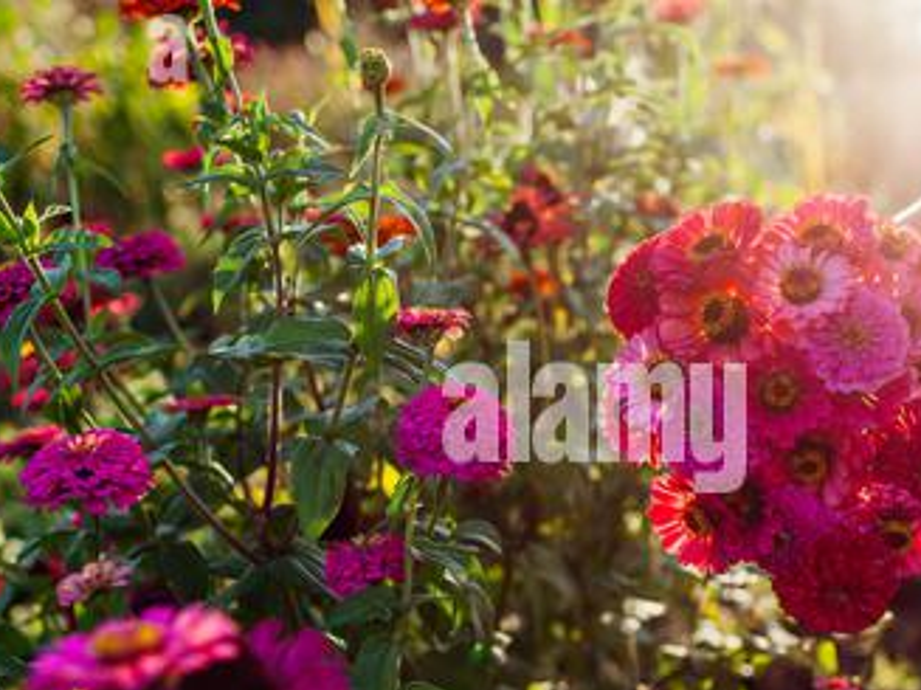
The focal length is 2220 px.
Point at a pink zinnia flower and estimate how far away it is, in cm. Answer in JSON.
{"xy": [133, 654], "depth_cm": 103.2}
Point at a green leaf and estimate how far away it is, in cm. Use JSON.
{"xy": [291, 342], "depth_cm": 141.7}
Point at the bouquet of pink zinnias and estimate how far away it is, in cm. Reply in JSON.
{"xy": [818, 401], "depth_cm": 129.3}
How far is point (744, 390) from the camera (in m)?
1.301
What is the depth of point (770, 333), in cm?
131.1
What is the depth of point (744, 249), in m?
1.345
